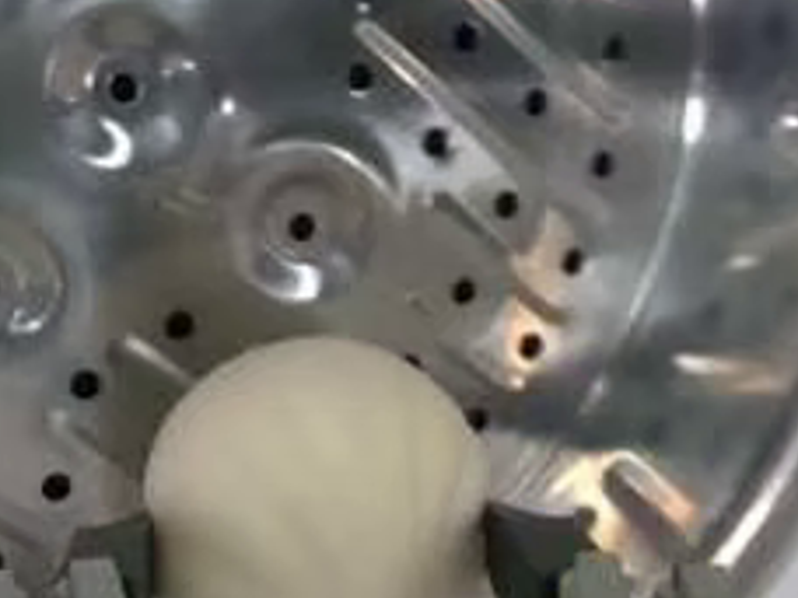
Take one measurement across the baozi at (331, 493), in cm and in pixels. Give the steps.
True span ≈ 6.9 cm
Edges: (145, 493), (484, 493)
Span in pixels = 484 - 145 = 339 px
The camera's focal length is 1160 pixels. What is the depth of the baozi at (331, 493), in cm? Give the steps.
Distance = focal length * true span / span in pixels = 1160 * 6.9 / 339 = 23.6 cm
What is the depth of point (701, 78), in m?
0.27
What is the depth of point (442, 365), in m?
0.28
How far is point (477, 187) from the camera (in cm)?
27.0
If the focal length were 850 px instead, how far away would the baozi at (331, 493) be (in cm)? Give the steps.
Distance = focal length * true span / span in pixels = 850 * 6.9 / 339 = 17.3 cm
